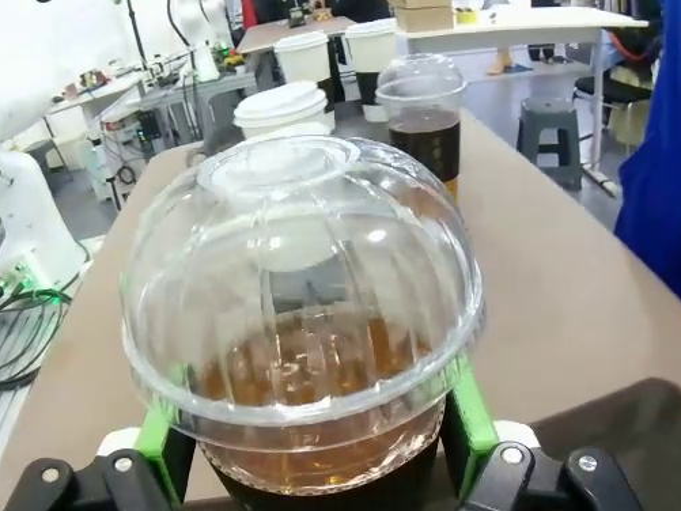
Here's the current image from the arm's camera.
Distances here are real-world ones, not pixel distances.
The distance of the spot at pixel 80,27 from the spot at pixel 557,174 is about 251.8cm.
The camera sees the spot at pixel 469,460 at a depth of 10.3cm.
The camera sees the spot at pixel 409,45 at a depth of 173.9cm.
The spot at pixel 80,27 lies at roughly 204.6cm from the camera.
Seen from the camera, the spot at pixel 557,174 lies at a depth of 230.3cm.
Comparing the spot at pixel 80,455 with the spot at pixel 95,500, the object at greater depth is the spot at pixel 80,455.
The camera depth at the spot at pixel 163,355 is 9.2cm.
